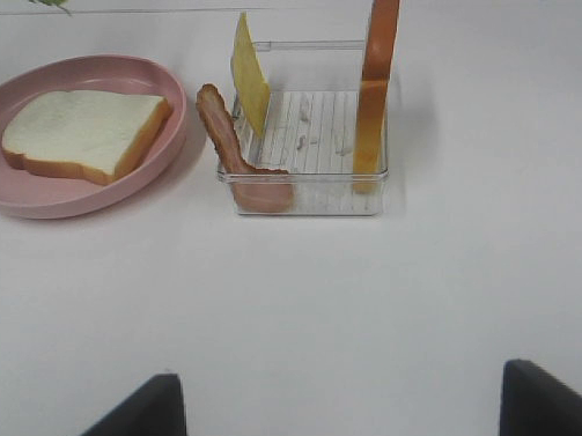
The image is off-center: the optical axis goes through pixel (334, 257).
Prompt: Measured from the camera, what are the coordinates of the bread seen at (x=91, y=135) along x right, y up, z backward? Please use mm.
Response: -210, 104, -503

